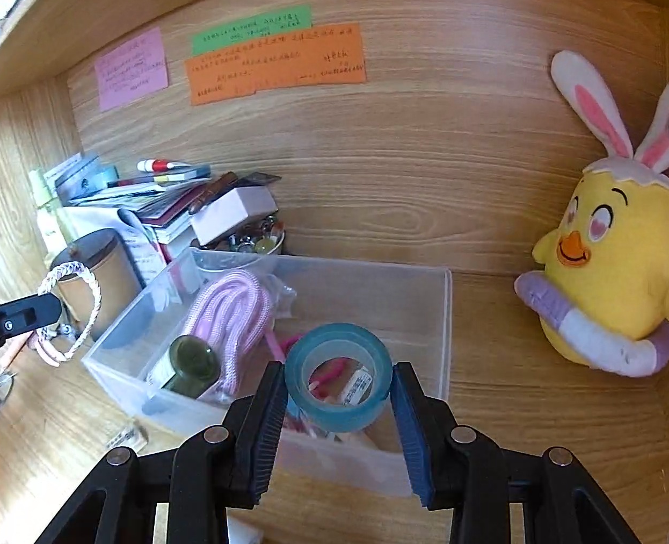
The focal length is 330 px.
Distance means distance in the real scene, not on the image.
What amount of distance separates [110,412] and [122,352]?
0.246 ft

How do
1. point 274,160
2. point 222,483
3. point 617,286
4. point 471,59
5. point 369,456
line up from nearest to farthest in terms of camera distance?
point 222,483
point 369,456
point 617,286
point 471,59
point 274,160

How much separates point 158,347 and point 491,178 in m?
0.367

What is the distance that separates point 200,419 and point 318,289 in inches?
6.10

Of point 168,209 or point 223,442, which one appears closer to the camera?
point 223,442

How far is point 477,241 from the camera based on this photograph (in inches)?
13.60

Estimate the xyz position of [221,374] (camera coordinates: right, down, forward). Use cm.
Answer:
(-8.9, 8.0, 24.2)

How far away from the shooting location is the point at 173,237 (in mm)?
331

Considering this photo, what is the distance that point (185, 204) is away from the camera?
335 mm

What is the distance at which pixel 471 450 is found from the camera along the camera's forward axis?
67 millimetres

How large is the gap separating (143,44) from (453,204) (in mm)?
431

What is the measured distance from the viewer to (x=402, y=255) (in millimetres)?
379

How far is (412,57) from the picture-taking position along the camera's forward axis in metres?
0.258

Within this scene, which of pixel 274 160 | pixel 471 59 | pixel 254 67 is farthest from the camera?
pixel 274 160

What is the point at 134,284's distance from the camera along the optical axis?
1.053 feet

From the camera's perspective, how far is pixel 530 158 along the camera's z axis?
0.275m

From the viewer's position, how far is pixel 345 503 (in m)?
0.178

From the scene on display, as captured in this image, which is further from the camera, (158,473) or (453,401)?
(453,401)

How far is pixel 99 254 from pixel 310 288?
0.214 m

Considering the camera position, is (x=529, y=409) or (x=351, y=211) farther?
(x=351, y=211)

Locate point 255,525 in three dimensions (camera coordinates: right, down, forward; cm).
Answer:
(-5.2, 16.5, 16.7)

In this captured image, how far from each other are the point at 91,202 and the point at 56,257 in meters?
0.078

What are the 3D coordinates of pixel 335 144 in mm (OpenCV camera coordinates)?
(1, -134, 331)
